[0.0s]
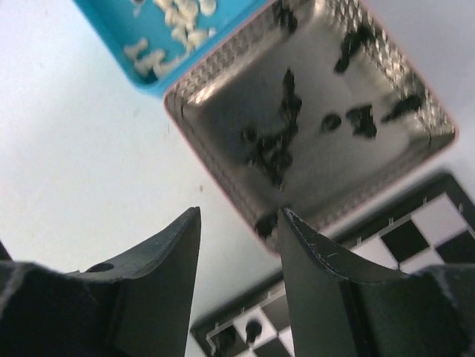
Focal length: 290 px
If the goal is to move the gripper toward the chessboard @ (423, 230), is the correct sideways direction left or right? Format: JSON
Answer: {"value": "right"}
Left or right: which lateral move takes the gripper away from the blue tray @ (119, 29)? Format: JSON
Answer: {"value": "right"}
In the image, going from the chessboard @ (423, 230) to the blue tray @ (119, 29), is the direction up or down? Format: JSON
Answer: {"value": "up"}
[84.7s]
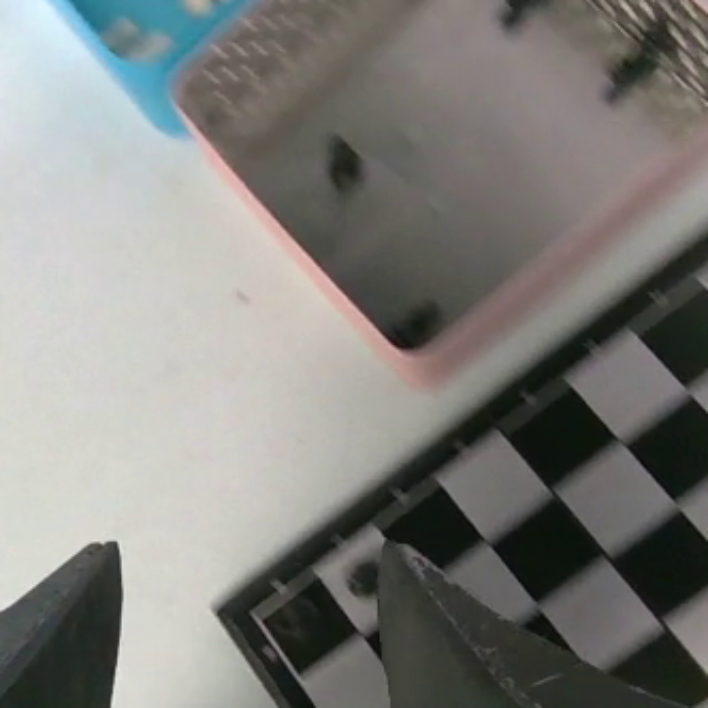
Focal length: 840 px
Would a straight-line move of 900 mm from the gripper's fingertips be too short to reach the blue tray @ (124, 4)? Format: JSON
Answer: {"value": false}
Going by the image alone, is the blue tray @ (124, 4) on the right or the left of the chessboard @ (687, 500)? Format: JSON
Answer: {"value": "left"}
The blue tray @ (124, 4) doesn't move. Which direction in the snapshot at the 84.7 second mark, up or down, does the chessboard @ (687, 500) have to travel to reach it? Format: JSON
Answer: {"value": "up"}
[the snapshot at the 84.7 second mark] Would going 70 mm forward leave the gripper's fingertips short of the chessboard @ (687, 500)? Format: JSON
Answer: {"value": true}
